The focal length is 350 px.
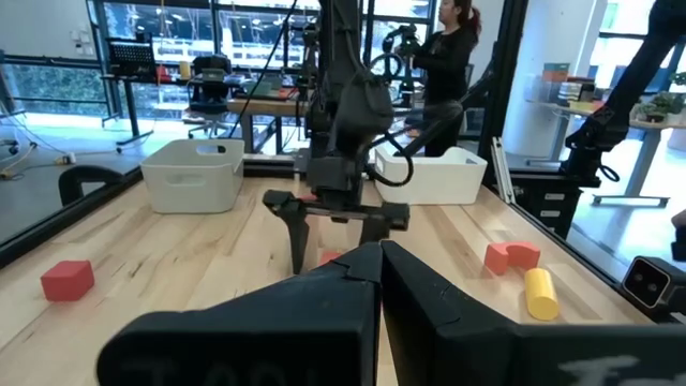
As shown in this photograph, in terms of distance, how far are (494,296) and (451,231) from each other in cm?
16.9

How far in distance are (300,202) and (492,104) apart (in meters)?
0.52

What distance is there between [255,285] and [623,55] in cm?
472.4

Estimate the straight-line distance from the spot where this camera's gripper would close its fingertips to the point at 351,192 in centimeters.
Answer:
30.9

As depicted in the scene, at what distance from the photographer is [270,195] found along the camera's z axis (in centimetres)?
44.5

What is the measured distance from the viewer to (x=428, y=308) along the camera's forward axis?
0.06 meters

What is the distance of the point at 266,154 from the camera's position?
893 mm

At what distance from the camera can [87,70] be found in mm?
4114

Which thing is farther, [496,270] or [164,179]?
[164,179]

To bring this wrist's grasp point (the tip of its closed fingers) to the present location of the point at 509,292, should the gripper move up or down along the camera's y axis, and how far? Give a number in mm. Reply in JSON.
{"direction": "down", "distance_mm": 95}

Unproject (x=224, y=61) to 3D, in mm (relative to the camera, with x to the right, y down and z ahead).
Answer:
(-1266, -1399, 3583)

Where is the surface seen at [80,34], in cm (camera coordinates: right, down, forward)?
(-307.5, -187.1, 397.4)

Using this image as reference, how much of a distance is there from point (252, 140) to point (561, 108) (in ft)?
10.09

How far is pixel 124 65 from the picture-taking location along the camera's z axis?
3.79m

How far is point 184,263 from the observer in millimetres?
433

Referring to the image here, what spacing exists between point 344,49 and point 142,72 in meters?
4.20

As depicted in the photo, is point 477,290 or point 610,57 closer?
point 477,290

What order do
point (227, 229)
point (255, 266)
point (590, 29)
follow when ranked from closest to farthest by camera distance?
point (255, 266), point (227, 229), point (590, 29)

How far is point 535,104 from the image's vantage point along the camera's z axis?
12.263ft

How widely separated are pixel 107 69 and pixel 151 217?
4.57 m

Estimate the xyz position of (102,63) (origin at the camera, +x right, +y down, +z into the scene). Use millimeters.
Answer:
(-2909, -1581, 4089)

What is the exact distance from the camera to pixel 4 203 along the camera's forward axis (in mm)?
2519

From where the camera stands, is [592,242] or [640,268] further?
[592,242]

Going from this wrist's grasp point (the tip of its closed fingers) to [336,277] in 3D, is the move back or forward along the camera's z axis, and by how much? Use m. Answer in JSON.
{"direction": "back", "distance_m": 0.036}

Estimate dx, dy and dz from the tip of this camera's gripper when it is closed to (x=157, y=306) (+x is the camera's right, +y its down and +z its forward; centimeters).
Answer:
(-20.6, 9.4, 24.6)

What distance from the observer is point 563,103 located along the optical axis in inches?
141.16

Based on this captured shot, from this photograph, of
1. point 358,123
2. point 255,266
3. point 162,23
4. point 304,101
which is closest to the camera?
point 358,123
